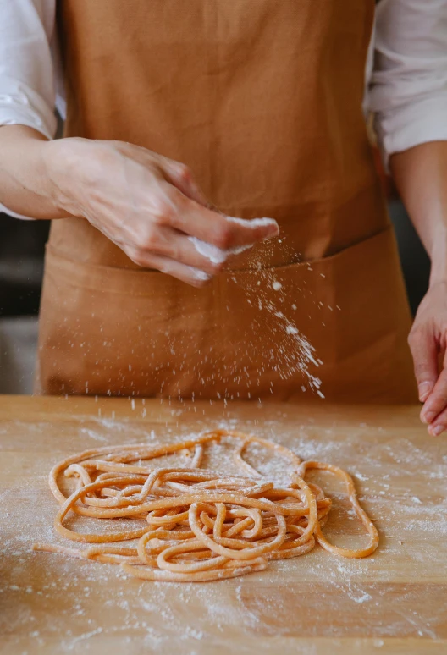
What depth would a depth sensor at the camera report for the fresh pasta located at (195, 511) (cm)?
Approximately 85.0 cm.
